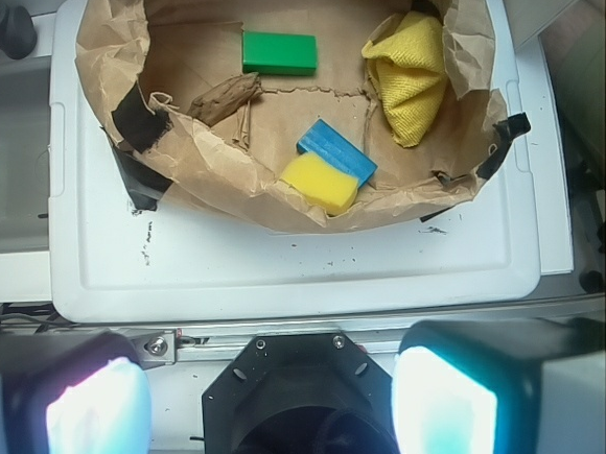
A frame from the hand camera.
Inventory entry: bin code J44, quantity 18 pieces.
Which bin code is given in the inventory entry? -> The bin code is J44.
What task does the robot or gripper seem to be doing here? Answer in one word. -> Picking
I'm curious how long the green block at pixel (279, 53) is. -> Maybe 2.4 inches.
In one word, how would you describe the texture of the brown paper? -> Crinkled
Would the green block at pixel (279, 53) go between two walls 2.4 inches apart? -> yes
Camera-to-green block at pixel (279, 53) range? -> I'd estimate 10.9 inches.
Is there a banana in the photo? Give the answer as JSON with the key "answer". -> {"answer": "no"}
